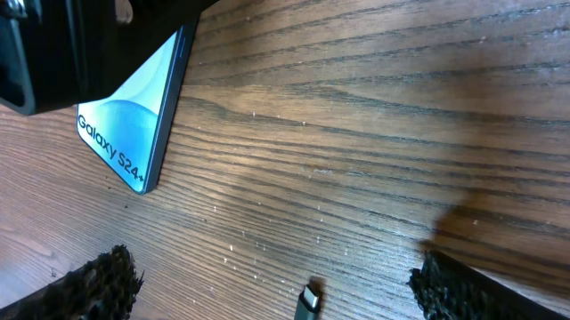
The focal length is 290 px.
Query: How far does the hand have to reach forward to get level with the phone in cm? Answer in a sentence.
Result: It's 8.5 cm.
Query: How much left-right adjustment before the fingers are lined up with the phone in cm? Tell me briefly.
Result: About 8.9 cm left.
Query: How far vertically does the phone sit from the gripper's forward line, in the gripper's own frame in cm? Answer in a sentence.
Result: Move 2.3 cm up.
